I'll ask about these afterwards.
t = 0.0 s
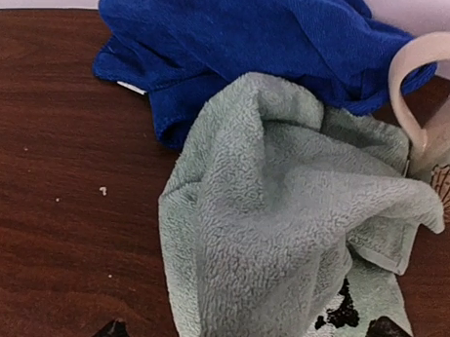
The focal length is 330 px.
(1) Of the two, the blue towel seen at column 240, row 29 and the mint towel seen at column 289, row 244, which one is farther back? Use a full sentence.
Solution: Of the two, the blue towel seen at column 240, row 29 and the mint towel seen at column 289, row 244, the farther is the blue towel.
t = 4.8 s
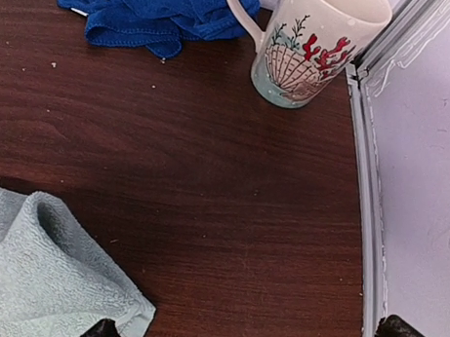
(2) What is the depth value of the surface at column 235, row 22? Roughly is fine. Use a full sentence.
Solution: The surface at column 235, row 22 has a depth from the camera of 301 mm.
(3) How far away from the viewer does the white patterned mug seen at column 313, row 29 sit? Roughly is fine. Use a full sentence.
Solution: The estimated depth of the white patterned mug seen at column 313, row 29 from the camera is 233 mm.
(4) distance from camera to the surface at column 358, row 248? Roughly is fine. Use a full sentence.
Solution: The distance between the lens and the surface at column 358, row 248 is 295 mm.
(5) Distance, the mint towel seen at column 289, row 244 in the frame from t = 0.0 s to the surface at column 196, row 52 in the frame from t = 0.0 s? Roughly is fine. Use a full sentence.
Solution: The Euclidean distance from the mint towel seen at column 289, row 244 in the frame from t = 0.0 s to the surface at column 196, row 52 in the frame from t = 0.0 s measures 141 mm.
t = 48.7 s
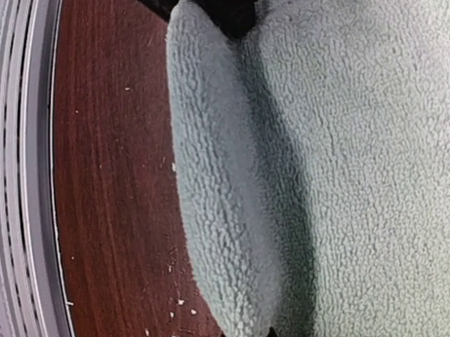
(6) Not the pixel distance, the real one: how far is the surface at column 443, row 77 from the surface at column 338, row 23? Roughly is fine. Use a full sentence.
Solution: A straight line from the surface at column 443, row 77 to the surface at column 338, row 23 would be 37 mm long.
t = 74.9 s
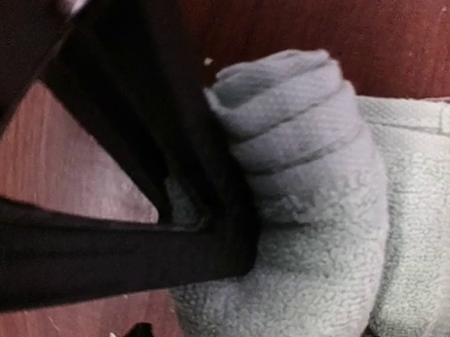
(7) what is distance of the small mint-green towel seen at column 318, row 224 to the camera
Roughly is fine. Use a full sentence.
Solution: In camera coordinates, the small mint-green towel seen at column 318, row 224 has a depth of 60 mm.
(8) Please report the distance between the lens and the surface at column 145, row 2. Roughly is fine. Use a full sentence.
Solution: From where the picture was taken, the surface at column 145, row 2 is about 44 mm away.
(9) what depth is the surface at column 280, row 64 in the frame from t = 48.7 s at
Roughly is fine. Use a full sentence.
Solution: The depth at the surface at column 280, row 64 in the frame from t = 48.7 s is 104 mm.
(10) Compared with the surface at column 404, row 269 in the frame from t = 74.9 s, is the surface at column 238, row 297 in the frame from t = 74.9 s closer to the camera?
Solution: yes
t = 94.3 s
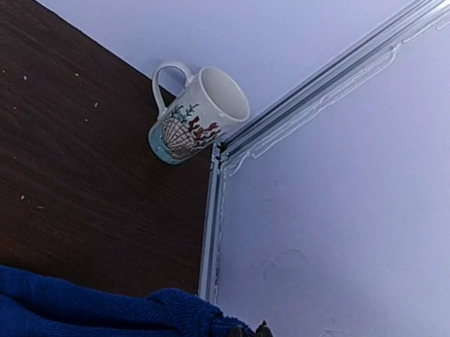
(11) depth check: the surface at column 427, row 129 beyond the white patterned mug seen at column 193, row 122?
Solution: no
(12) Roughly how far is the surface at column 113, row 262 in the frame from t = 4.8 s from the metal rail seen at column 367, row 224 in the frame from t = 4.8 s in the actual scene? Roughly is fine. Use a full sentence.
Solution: distance from the surface at column 113, row 262 in the frame from t = 4.8 s to the metal rail seen at column 367, row 224 in the frame from t = 4.8 s is roughly 240 mm
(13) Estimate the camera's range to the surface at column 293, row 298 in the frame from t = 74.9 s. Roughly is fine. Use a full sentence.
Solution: The z-distance from the camera to the surface at column 293, row 298 in the frame from t = 74.9 s is 62 mm.
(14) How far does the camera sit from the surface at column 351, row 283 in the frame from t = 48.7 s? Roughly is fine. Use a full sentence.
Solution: The z-distance from the camera to the surface at column 351, row 283 in the frame from t = 48.7 s is 87 mm.
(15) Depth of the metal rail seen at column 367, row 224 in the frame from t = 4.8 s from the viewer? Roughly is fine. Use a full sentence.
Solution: The depth at the metal rail seen at column 367, row 224 in the frame from t = 4.8 s is 309 mm.
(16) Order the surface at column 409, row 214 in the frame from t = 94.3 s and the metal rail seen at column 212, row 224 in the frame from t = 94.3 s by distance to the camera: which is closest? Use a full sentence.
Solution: Comparing the surface at column 409, row 214 in the frame from t = 94.3 s with the metal rail seen at column 212, row 224 in the frame from t = 94.3 s, the nearer to the camera is the surface at column 409, row 214 in the frame from t = 94.3 s.
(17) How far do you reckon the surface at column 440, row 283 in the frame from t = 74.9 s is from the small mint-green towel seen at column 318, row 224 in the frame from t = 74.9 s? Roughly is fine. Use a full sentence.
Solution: The actual distance between the surface at column 440, row 283 in the frame from t = 74.9 s and the small mint-green towel seen at column 318, row 224 in the frame from t = 74.9 s is close to 66 mm.
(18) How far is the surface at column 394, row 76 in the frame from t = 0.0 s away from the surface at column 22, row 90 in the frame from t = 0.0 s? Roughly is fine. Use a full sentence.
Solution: A string stretched from the surface at column 394, row 76 in the frame from t = 0.0 s to the surface at column 22, row 90 in the frame from t = 0.0 s would measure 256 mm.
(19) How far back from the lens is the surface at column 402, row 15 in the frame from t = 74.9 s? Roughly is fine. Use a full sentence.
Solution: The distance between the lens and the surface at column 402, row 15 in the frame from t = 74.9 s is 80 mm.
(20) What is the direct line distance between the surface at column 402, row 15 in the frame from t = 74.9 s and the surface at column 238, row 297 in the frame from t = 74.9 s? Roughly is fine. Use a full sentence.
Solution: The 3D distance between the surface at column 402, row 15 in the frame from t = 74.9 s and the surface at column 238, row 297 in the frame from t = 74.9 s comes to 89 mm.
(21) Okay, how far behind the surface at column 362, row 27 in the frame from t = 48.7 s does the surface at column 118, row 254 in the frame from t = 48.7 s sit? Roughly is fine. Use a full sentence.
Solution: The depth of the surface at column 118, row 254 in the frame from t = 48.7 s exceeds that of the surface at column 362, row 27 in the frame from t = 48.7 s by 69 mm.
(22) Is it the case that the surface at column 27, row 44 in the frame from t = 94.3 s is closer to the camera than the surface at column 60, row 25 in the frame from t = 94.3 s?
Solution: yes
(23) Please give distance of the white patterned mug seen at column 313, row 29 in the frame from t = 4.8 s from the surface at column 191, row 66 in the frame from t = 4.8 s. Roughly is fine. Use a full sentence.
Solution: The white patterned mug seen at column 313, row 29 in the frame from t = 4.8 s and the surface at column 191, row 66 in the frame from t = 4.8 s sit about 140 mm from each other.
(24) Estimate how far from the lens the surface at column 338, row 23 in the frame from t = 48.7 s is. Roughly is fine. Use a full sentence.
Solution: The distance between the lens and the surface at column 338, row 23 in the frame from t = 48.7 s is 93 mm.
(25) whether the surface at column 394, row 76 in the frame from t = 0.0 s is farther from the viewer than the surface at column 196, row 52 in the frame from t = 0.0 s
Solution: no
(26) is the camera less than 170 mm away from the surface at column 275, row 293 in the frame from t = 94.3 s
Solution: no
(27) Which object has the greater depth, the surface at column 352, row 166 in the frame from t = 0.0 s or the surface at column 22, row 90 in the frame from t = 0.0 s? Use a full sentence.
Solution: Of the surface at column 352, row 166 in the frame from t = 0.0 s and the surface at column 22, row 90 in the frame from t = 0.0 s, the more distant from the viewpoint is the surface at column 22, row 90 in the frame from t = 0.0 s.
